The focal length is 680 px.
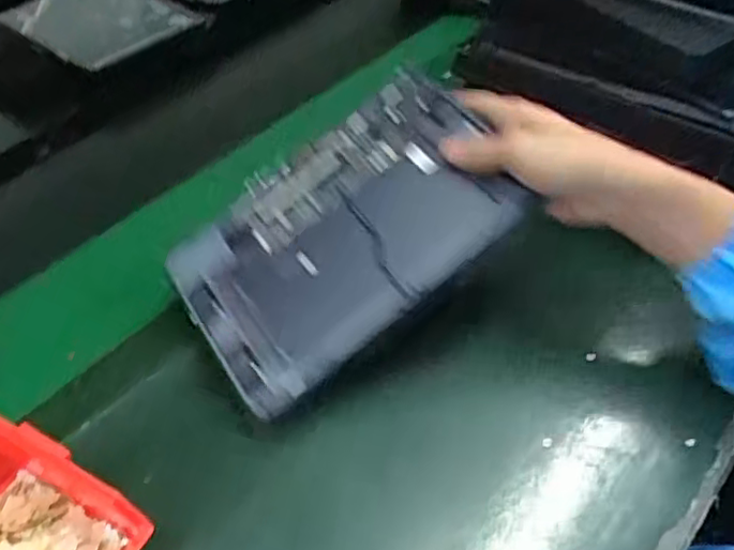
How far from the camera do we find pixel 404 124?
50.6cm

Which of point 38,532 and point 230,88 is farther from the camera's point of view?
point 230,88

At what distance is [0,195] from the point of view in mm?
689

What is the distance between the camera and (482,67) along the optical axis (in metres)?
0.611

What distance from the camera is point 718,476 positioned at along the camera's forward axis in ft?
1.359

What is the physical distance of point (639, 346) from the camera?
1.609ft

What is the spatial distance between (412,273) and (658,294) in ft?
0.570

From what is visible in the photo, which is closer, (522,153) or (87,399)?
(522,153)

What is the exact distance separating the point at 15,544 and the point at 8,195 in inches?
16.31

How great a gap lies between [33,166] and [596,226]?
0.568 m

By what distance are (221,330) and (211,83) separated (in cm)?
55.4

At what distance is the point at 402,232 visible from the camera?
1.550ft

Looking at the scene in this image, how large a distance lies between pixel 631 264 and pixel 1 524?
43.7cm

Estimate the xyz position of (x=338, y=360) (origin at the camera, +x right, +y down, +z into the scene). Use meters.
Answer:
(-0.019, 0.056, 0.446)

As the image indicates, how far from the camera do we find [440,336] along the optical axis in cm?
47.1

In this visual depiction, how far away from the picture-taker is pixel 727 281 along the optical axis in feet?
1.300

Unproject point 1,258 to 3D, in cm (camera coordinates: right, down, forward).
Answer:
(-36.8, -1.7, 68.2)

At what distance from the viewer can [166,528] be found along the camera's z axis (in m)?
0.425

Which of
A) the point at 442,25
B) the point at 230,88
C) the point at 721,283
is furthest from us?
the point at 230,88

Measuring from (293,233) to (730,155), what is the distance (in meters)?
0.376

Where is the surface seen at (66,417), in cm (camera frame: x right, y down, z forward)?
(-21.2, 10.1, 48.0)

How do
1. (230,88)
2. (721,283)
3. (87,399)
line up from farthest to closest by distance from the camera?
(230,88), (87,399), (721,283)

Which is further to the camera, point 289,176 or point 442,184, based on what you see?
point 289,176
